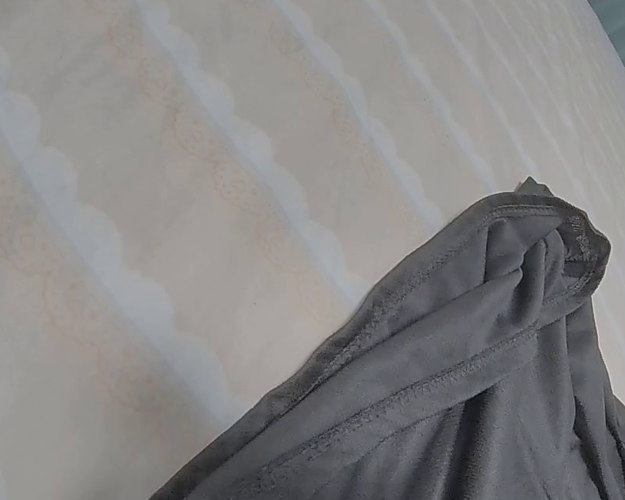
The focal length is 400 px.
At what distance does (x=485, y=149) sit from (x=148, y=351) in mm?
254

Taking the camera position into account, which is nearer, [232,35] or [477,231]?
[232,35]

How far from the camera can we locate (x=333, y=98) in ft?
0.71

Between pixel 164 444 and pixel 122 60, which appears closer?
pixel 164 444

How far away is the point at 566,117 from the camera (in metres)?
0.41

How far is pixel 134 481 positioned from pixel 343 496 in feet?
0.25

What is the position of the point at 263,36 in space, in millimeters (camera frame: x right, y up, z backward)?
(-29, 109, -206)

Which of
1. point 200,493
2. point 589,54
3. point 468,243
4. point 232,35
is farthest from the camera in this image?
point 589,54

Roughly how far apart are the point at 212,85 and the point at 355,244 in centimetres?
9.7

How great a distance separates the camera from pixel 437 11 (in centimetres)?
31.4

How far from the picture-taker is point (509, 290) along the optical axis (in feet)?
0.70

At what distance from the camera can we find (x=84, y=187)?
14.2cm

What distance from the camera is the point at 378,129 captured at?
0.22 m

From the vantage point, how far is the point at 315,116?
0.673 ft

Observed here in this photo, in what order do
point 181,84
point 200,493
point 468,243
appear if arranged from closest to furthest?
point 200,493 < point 181,84 < point 468,243

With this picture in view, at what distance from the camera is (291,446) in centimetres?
13.5

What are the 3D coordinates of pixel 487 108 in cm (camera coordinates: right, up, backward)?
(13.3, 11.9, -30.0)

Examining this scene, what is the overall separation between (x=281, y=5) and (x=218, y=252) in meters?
0.15

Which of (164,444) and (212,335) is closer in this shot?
(164,444)

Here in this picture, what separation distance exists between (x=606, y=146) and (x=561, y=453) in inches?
18.35

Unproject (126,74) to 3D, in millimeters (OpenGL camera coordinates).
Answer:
(-78, 72, -163)

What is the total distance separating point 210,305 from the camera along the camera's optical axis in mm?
148

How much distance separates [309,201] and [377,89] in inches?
3.83
